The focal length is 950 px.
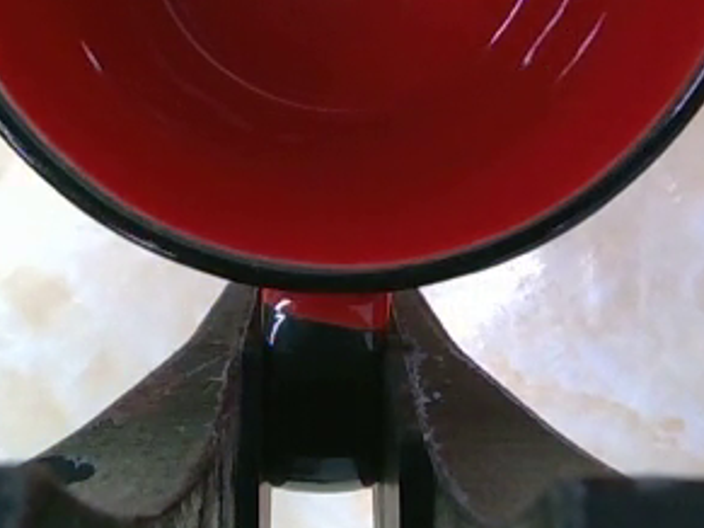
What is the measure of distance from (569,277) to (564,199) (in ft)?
0.477

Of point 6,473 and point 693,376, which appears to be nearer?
point 6,473

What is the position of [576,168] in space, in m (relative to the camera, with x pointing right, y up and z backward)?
(0.026, 0.011, -0.109)

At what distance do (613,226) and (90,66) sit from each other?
0.541 ft

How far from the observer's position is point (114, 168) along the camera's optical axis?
0.339 feet

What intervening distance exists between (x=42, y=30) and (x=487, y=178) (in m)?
0.056

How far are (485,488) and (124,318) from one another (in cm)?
19.4

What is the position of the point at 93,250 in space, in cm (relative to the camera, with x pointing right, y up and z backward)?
(-6.7, 0.4, -24.7)

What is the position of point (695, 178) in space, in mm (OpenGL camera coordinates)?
(88, 22, -241)

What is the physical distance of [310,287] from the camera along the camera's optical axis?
4.19 inches

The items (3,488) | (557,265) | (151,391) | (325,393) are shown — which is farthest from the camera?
(557,265)

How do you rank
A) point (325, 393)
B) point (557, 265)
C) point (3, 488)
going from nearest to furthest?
point (3, 488) < point (325, 393) < point (557, 265)

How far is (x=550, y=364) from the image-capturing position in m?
0.253

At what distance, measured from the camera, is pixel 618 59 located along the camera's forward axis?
11.5 centimetres

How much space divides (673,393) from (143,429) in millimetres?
200

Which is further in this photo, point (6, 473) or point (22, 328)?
point (22, 328)

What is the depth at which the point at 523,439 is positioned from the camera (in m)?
0.084

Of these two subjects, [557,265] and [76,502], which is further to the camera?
[557,265]

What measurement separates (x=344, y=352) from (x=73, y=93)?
0.045 metres

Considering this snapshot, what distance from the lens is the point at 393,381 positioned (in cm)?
9.9

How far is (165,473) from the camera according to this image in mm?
74

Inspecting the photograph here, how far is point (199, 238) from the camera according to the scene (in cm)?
10.4

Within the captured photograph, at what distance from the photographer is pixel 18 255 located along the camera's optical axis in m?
0.248
